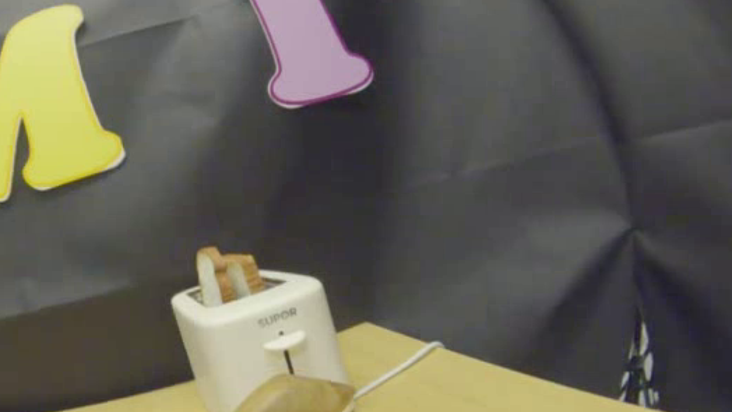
What's the camera depth reading for the point at (52, 37)?
~51.8 centimetres
Given 100 centimetres, is the point at (30, 345) nearer the camera than that? Write 1 for yes and 0 for no.
1
Where along the depth axis is the point at (401, 199), counting from the camera?
~64.3 centimetres
